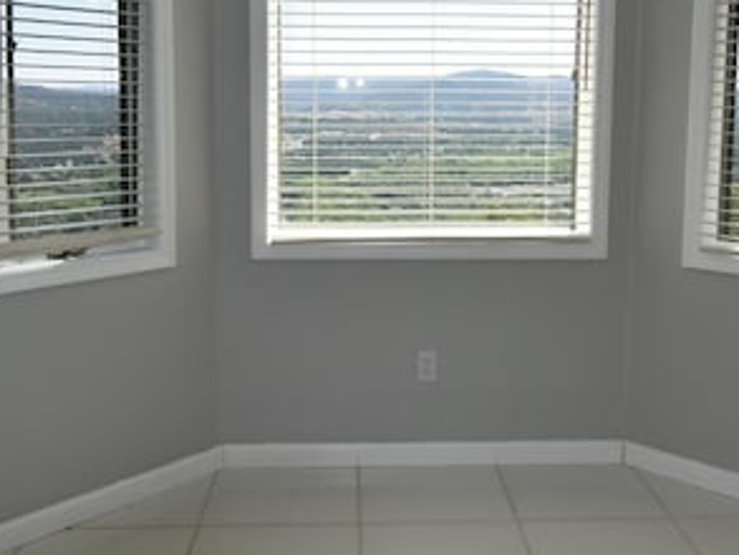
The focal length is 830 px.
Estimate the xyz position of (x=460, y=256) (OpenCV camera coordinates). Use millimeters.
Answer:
(357, -90, 3249)

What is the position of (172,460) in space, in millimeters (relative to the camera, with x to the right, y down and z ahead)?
(-736, 677, 3261)

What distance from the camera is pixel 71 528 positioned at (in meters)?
2.95

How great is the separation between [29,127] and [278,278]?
41.5 inches

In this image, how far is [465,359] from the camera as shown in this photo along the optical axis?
11.0ft

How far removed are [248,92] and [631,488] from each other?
2.08m

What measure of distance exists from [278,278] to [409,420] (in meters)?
0.77

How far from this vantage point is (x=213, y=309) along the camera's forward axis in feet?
10.8

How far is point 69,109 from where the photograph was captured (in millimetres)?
2811

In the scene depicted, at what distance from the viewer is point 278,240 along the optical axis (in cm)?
323

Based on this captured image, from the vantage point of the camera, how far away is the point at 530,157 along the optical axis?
3.22 m

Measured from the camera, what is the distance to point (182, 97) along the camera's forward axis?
3.03 m

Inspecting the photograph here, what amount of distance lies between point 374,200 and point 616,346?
3.74 ft

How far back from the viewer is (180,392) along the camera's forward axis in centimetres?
325

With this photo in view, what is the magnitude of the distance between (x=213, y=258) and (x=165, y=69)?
74cm

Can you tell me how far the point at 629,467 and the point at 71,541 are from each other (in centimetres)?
208

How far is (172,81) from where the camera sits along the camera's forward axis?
2.97 metres

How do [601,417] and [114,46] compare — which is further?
[601,417]

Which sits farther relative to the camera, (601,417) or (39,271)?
(601,417)

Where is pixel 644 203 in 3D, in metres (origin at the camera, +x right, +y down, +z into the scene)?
(1.08, -0.29, 3.20)
